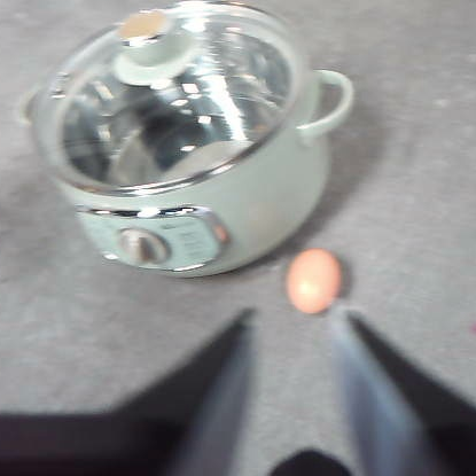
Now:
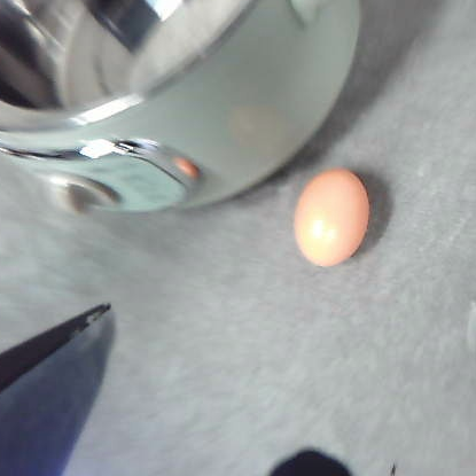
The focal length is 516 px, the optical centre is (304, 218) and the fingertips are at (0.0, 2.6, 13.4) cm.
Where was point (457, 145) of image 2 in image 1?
[394, 239]
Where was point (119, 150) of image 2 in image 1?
[181, 213]
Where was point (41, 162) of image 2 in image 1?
[123, 219]
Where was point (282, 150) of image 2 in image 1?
[280, 234]
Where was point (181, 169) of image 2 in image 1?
[218, 234]
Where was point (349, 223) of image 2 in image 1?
[327, 285]
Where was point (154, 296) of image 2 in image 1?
[172, 347]
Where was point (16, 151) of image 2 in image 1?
[99, 210]
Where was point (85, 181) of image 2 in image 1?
[153, 236]
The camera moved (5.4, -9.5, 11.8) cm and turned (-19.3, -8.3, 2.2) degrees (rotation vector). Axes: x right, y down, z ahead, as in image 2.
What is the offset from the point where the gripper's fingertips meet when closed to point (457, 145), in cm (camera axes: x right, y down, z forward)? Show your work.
In image 1: (394, 239)
Lens distortion: small
With the camera's turn undone = (394, 239) rotated by (19.3, 8.3, -2.2) degrees = (478, 52)
Shift in y = 52 - 145 = -93 px
Pixels from centre = 52 - 218 = -166 px
Depth = (focal length * move down - pixels from centre * move ahead) / shift = (516 * (-9.5) - (-166) * 11.8) / (-93) = (-4902 - (-1958.8)) / (-93) = -2943.2 / (-93) = 31.6 cm
Right of the camera = (x - centre x) * depth / focal length = (457 - 304) * 31.6 / 516 = 9.4 cm
Down from the camera = (y - centre y) * depth / focal length = (145 - 218) * 31.6 / 516 = -4.5 cm
Offset = (right, down, depth) - fingertips = (9.4, -4.5, 31.6) - (0.0, 2.6, 13.4) = (9.4, -7.1, 18.2) cm
Between the fingers? no
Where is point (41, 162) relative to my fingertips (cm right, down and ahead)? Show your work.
In image 1: (123, 219)
Lens distortion: small
With the camera's turn undone = (123, 219) rotated by (19.3, 8.3, -2.2) degrees = (193, 48)
Shift in x = 193 - 41 = 152 px
Pixels from centre = 193 - 304 = -111 px
Depth = (focal length * move right - pixels from centre * move ahead) / shift = (516 * 5.4 - (-111) * 11.8) / 152 = (2786.4 - (-1309.8)) / 152 = 4096.2 / 152 = 26.9 cm
Right of the camera: about -13.5 cm
Down from the camera: about -2.9 cm
Offset = (right, down, depth) - fingertips = (-13.5, -2.9, 26.9) - (0.0, 2.6, 13.4) = (-13.5, -5.5, 13.5) cm
Between the fingers? no
